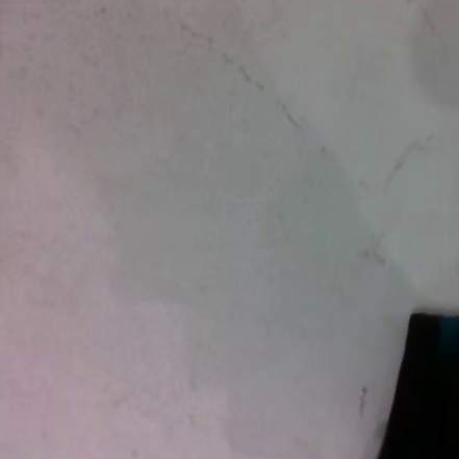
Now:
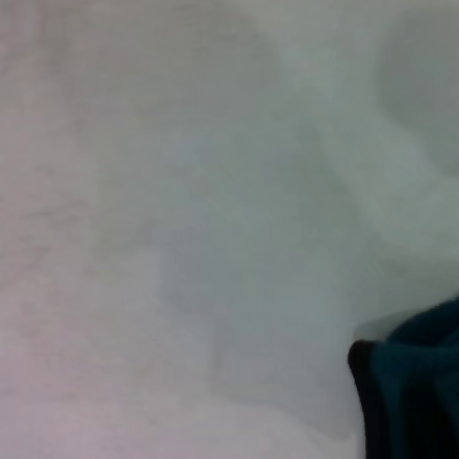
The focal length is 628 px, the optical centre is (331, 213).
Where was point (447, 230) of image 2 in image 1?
[427, 206]
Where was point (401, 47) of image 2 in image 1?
[346, 9]
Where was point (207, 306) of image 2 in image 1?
[173, 322]
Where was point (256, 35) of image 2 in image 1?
[182, 21]
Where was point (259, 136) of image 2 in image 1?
[202, 131]
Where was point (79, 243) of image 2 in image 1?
[25, 271]
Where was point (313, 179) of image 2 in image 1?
[269, 170]
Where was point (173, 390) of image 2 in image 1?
[150, 416]
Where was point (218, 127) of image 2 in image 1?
[155, 127]
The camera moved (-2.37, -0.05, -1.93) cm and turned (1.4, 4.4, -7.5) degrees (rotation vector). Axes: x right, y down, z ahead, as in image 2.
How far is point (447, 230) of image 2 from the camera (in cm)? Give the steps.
Same point in image 1: (427, 206)
Lens distortion: small
Corrected for the turn = (427, 206) rotated by (-1.4, -4.4, 7.5) degrees = (377, 231)
Parallax in x = 377 − 447 = -70 px
Pixels from centre = 377 − 331 = 46 px
Depth = (focal length × move right − pixels from centre × move ahead) ÷ parallax = (628 × (-2.37) − 46 × (-1.93)) ÷ (-70) = (-1488.36 − (-88.78)) ÷ (-70) = -1399.58 ÷ (-70) = 20.0 cm
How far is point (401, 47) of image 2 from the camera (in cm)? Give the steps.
Same point in image 1: (346, 9)
Lens distortion: small
Corrected for the turn = (346, 9) rotated by (-1.4, -4.4, 7.5) degrees = (323, 26)
Parallax in x = 323 − 401 = -78 px
Pixels from centre = 323 − 331 = -8 px
Depth = (focal length × move right − pixels from centre × move ahead) ÷ parallax = (628 × (-2.37) − (-8) × (-1.93)) ÷ (-78) = (-1488.36 − 15.44) ÷ (-78) = -1503.8 ÷ (-78) = 19.3 cm
